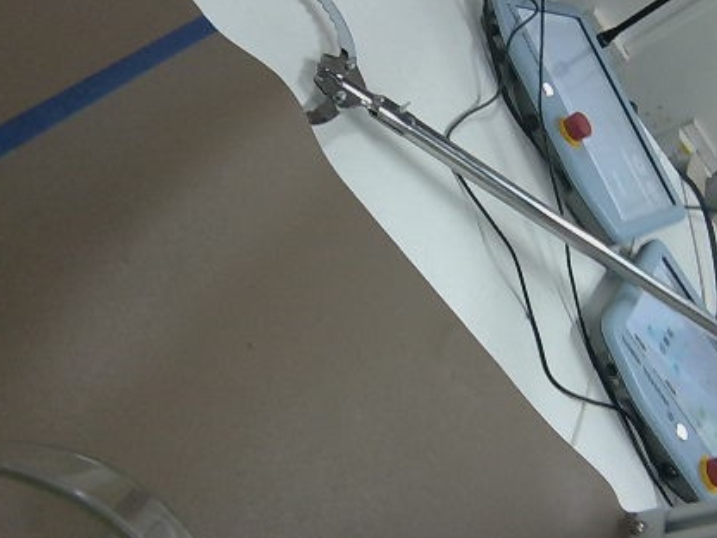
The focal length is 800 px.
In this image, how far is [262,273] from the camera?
355 mm

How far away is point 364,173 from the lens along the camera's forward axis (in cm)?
61.4

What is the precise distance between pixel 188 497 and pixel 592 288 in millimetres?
567

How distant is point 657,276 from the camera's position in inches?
32.20

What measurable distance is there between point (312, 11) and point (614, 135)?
1.329 feet

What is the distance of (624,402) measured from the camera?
2.346 feet

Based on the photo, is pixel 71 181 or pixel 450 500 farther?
pixel 450 500

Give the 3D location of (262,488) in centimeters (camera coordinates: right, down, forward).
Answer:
(-3.6, 8.4, 31.3)

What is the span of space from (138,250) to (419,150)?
38.9 cm

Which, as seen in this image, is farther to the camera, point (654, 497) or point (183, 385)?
point (654, 497)

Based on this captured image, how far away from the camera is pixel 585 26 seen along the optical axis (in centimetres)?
95.0

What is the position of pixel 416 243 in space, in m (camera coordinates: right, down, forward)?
(0.045, -0.020, 0.624)

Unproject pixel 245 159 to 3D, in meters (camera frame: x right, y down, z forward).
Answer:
(-0.052, -0.051, 0.374)

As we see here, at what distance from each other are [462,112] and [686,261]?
39.0cm

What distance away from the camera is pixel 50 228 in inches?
11.75

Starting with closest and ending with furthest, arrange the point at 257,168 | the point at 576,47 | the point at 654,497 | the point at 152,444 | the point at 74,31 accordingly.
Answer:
the point at 152,444 → the point at 74,31 → the point at 257,168 → the point at 654,497 → the point at 576,47

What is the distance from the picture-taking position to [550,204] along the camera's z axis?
0.792m

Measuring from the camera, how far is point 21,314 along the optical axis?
0.916ft

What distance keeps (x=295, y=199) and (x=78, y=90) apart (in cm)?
10.6

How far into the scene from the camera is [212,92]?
1.239 ft

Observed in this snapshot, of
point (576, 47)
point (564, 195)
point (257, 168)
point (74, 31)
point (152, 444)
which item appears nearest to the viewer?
point (152, 444)

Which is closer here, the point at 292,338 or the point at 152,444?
the point at 152,444

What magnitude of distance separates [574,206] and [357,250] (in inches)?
18.34
